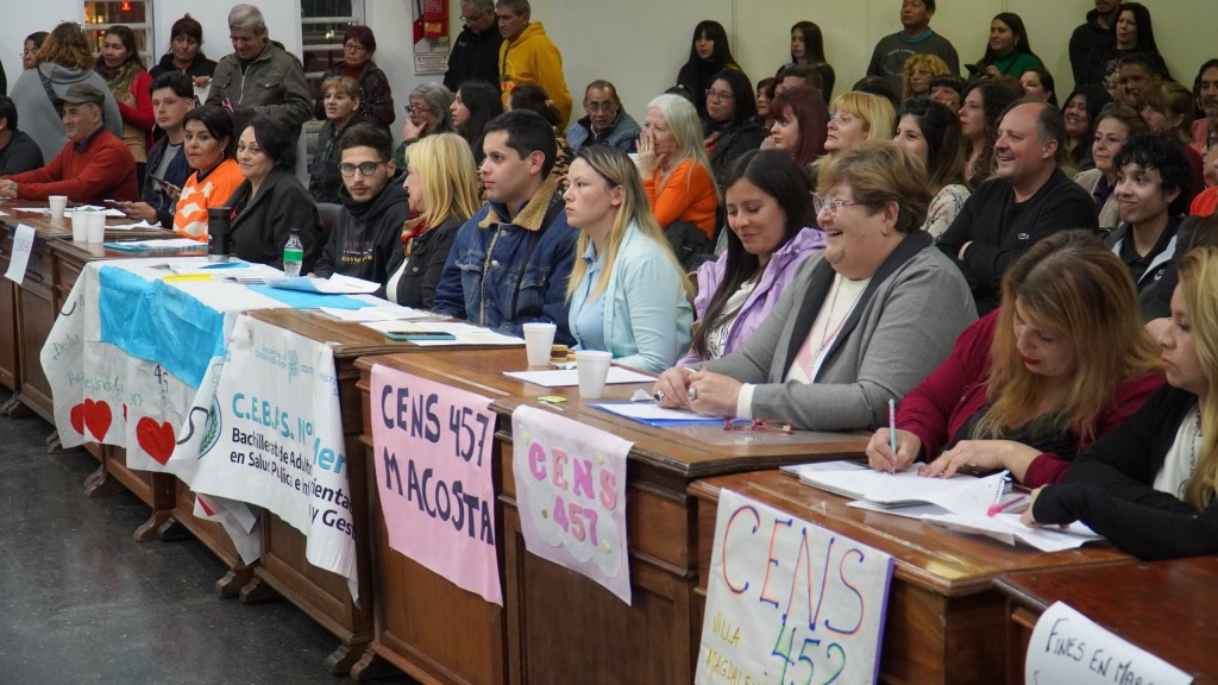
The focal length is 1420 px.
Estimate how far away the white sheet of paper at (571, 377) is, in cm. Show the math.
Edges: (503, 373), (654, 379)
Physical span ~ 32.2 cm
Span in the image = sqrt((654 - 503)**2 + (379 - 373)**2) = 151 px
Depth = focal length * physical span / span in the image = 1420 * 32.2 / 151 = 302.8 cm
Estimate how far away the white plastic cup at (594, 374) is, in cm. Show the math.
Edges: (594, 350), (594, 399)
Physical span ~ 9.5 cm
Span in the image = 399 - 350 = 49 px
Depth = focal length * physical span / span in the image = 1420 * 9.5 / 49 = 275.3 cm
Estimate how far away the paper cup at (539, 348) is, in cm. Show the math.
Edges: (539, 322), (539, 367)
Physical span ~ 9.9 cm
Span in the image = 367 - 322 = 45 px
Depth = focal length * physical span / span in the image = 1420 * 9.9 / 45 = 312.4 cm
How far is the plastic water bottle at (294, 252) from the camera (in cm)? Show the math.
Edges: (295, 228), (291, 277)
Physical span ~ 16.9 cm
Span in the image = sqrt((295 - 291)**2 + (277 - 228)**2) = 49 px
Depth = focal length * physical span / span in the image = 1420 * 16.9 / 49 = 489.8 cm
